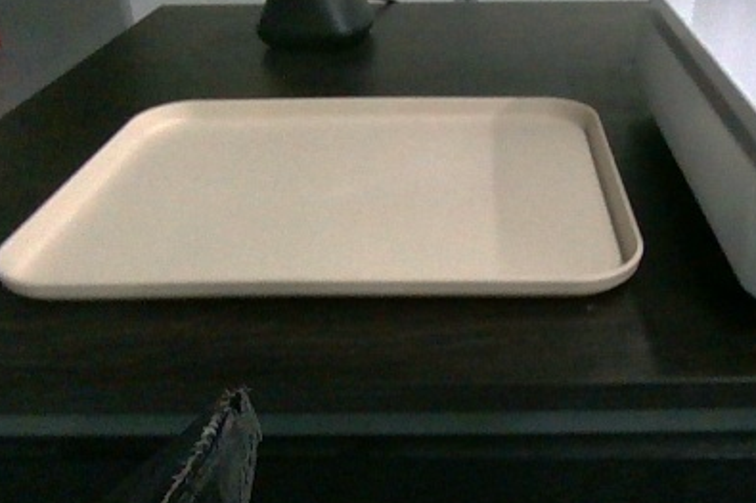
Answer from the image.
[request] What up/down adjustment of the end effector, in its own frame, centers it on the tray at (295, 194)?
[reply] For the arm to point straight at the tray at (295, 194), its up/down shift in the gripper's own frame is 5.2 inches down.
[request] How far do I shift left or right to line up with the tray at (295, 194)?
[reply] Measured left/right from the fingertips, the tray at (295, 194) sits 4.7 inches to the left.
